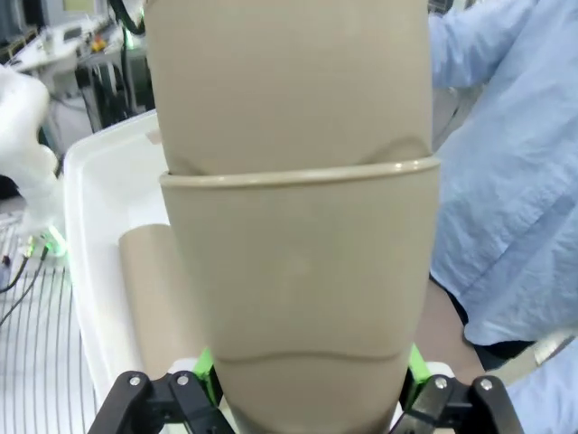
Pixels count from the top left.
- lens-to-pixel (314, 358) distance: 3.0 inches
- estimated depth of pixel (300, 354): 3.0 inches
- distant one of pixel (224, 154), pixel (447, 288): pixel (447, 288)
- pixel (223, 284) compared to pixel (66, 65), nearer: pixel (223, 284)
